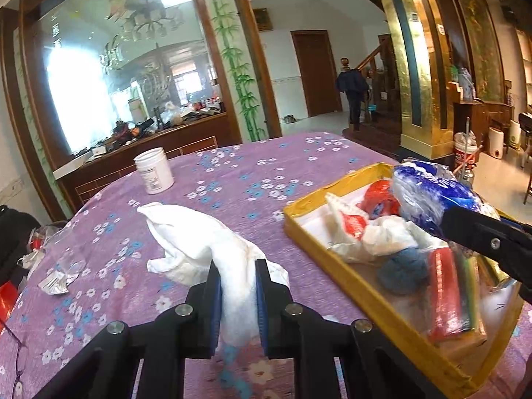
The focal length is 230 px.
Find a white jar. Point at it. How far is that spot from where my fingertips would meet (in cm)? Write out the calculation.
Where the fingertips would meet: at (237, 265), depth ≈ 13.1 cm
White jar: at (152, 165), depth ≈ 54.7 cm
Forward = object depth − fingertip depth = 54.7 − 13.1 = 41.6 cm
Right of the fingertips ≈ -22.2 cm
Down from the fingertips ≈ -14.1 cm
Straight-line distance = √(forward² + right² + down²) = √(41.6² + (-22.2)² + (-14.1)²) = 49.2 cm
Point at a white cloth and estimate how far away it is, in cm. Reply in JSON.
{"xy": [193, 238], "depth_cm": 12.2}
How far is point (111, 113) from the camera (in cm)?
124.7
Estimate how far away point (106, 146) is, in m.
1.182
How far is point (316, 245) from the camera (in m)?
0.231
